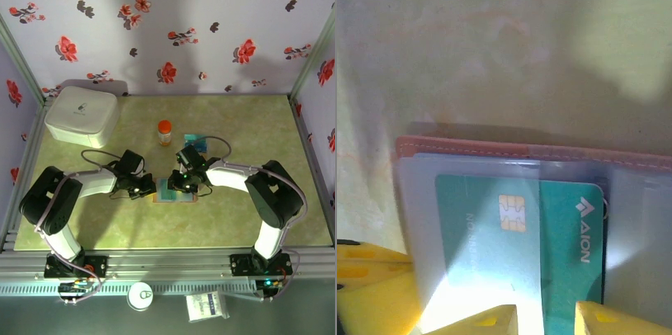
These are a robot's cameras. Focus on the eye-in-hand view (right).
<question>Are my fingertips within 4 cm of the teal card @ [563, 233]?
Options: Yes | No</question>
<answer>Yes</answer>
